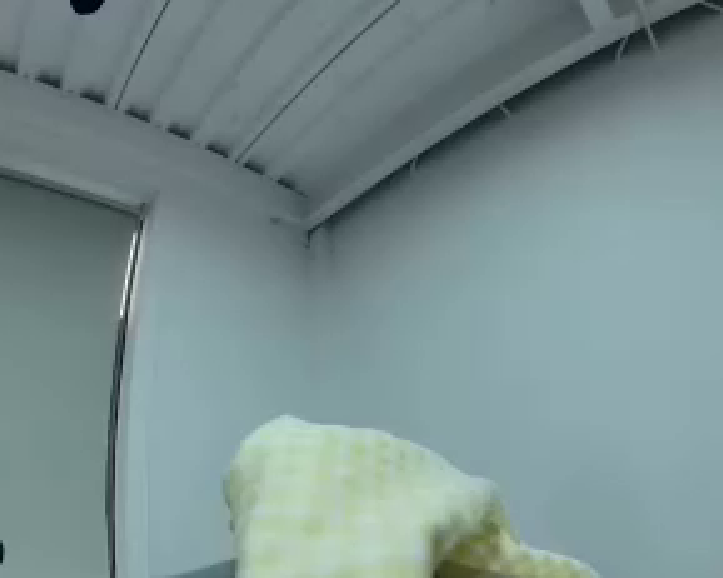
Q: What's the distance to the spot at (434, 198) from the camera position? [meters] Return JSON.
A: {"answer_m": 1.924}
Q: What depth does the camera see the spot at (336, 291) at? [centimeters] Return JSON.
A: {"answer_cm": 224.9}
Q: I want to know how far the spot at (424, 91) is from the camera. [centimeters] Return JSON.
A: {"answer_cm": 182.8}
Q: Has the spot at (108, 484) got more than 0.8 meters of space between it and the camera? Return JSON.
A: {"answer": true}
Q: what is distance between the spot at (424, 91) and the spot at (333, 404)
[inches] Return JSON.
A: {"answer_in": 66.0}
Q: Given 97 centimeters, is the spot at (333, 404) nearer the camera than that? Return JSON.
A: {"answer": false}
